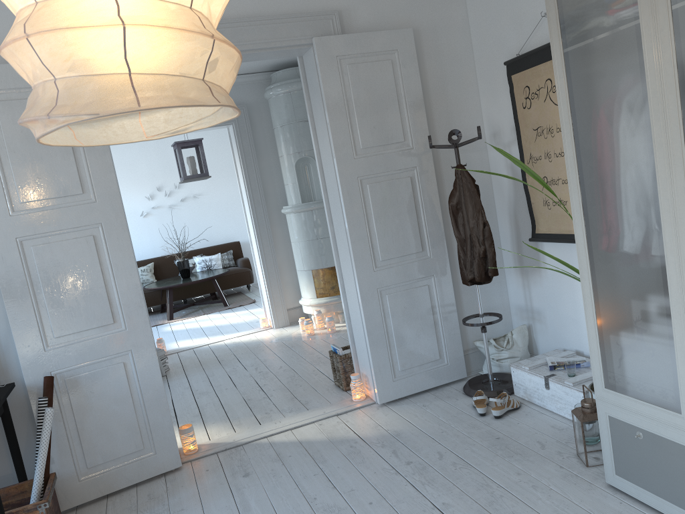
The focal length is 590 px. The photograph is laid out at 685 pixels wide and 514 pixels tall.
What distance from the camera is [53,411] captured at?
9.61 ft

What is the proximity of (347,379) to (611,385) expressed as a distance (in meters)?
2.18

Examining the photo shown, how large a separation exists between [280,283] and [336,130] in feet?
10.9

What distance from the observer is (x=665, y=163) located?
1930mm

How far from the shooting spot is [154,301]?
9201 millimetres

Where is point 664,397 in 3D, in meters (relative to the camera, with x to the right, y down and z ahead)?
(2.25, 0.90, 4.15)

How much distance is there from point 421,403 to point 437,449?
2.19ft

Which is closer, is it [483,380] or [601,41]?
[483,380]

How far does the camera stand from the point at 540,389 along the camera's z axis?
3403 millimetres

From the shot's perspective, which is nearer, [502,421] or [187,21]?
[187,21]

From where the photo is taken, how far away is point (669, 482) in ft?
7.25

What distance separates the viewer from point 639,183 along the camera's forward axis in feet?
14.0

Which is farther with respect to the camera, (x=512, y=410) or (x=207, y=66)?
(x=512, y=410)

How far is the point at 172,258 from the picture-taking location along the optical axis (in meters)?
9.97

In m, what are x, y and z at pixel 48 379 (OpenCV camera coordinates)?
(-1.51, 0.57, 3.05)

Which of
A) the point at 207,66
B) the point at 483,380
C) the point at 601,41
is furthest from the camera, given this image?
the point at 601,41

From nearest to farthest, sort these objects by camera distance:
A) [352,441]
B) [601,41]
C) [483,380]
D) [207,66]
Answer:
[207,66], [352,441], [483,380], [601,41]

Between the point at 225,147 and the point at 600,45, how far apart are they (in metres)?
7.04

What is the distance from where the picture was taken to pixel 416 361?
3.93m

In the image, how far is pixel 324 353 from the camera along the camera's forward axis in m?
5.40

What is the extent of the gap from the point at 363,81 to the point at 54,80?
3064mm

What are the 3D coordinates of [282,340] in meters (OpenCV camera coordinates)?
(-0.62, 0.75, 6.12)

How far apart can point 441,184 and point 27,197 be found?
8.15ft
